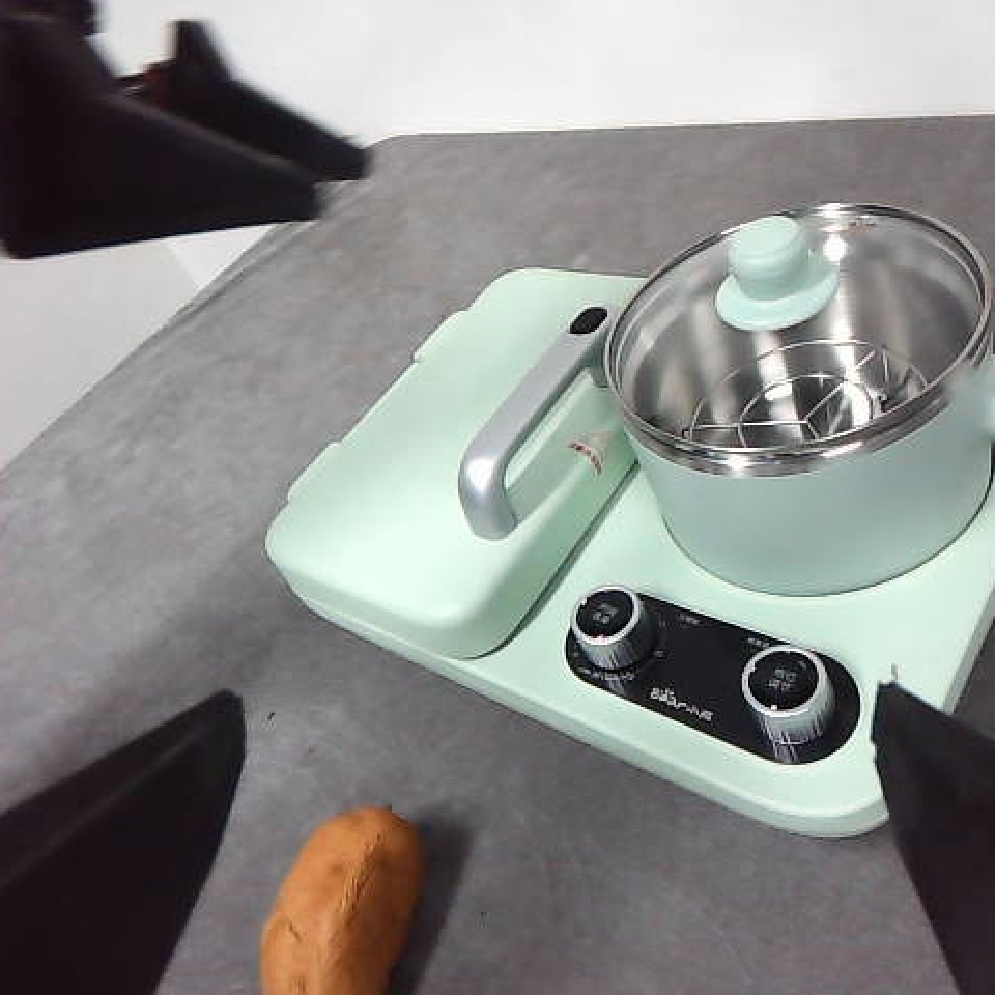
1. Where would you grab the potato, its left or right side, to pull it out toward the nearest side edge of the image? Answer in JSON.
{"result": "left"}
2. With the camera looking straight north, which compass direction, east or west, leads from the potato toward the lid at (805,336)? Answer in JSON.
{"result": "east"}
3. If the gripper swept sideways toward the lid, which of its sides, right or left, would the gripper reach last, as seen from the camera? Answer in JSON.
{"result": "right"}
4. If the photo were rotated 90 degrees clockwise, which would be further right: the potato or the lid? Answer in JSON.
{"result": "the lid"}
